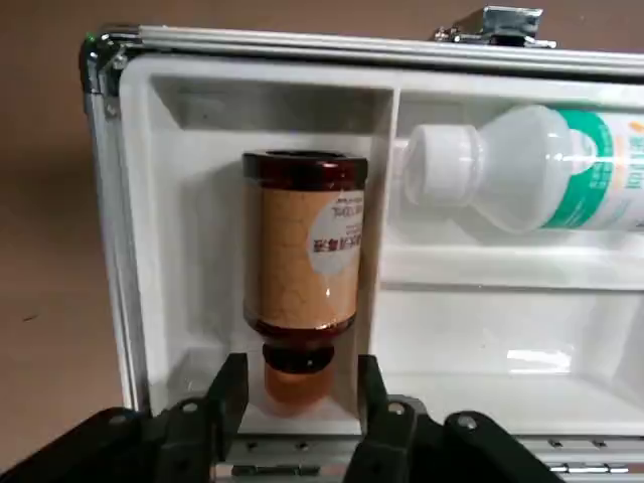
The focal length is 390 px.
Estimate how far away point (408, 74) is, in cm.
12.0
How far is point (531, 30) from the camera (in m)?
0.116
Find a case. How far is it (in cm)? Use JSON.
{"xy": [517, 329], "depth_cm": 19.2}
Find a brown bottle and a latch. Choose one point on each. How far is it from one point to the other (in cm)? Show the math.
Brown bottle: pixel (305, 195), depth ≈ 12.2 cm
Latch: pixel (493, 25), depth ≈ 11.4 cm
Gap across the image ≈ 7.5 cm
Depth gap = 12.2 - 11.4 = 0.8 cm
Straight-line distance = √(gap across the image² + depth gap²) = √(7.5² + 0.8²) = 7.5 cm
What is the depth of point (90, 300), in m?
0.260
